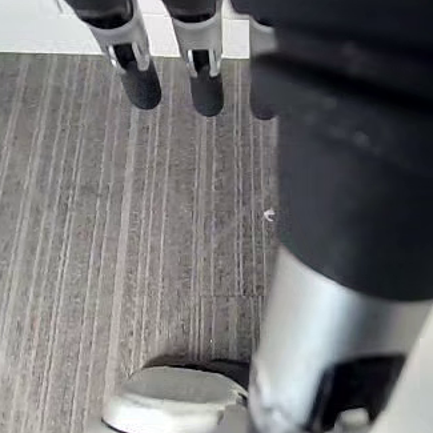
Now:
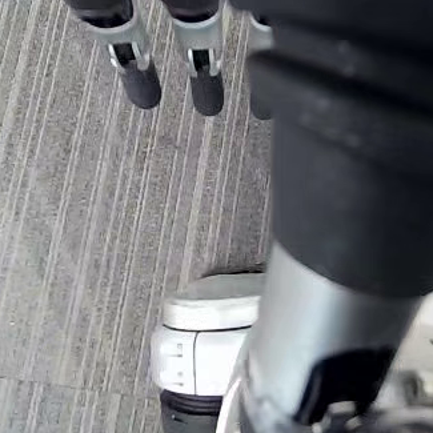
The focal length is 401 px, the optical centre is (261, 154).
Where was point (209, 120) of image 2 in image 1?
[130, 164]
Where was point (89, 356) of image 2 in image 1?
[15, 432]
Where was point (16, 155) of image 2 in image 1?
out of view
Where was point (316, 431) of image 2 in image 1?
moved
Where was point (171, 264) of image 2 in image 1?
[99, 314]
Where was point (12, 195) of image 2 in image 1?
out of view
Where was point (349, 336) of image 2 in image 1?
on the gripper
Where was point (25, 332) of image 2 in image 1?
out of view
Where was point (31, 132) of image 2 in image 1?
out of view
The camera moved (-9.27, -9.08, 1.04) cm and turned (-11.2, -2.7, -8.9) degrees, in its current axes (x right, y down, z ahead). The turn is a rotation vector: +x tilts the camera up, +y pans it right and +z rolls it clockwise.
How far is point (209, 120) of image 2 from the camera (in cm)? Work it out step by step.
Match in image 1: (130, 164)
Lens distortion: small
Corrected for the turn = (130, 164) rotated by (11.2, 2.7, 8.9) degrees = (154, 66)
Disparity in x = 154 - 209 = -55 px
Pixels from centre = 154 - 261 = -107 px
Depth = (focal length × move right - pixels from centre × move ahead) / disparity = (401 × (-9.27) - (-107) × 1.04) / (-55) = (-3717.27 - (-111.28)) / (-55) = -3605.99 / (-55) = 65.6 cm
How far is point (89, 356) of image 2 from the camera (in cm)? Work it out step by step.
Match in image 1: (15, 432)
Lens distortion: small
Corrected for the turn = (15, 432) rotated by (11.2, 2.7, 8.9) degrees = (33, 290)
Disparity in y = 290 - 356 = -66 px
Pixels from centre = 290 - 154 = 136 px
Depth = (focal length × move down - pixels from centre × move ahead) / disparity = (401 × (-9.08) - 136 × 1.04) / (-66) = (-3641.08 - 141.44) / (-66) = -3782.52 / (-66) = 57.3 cm
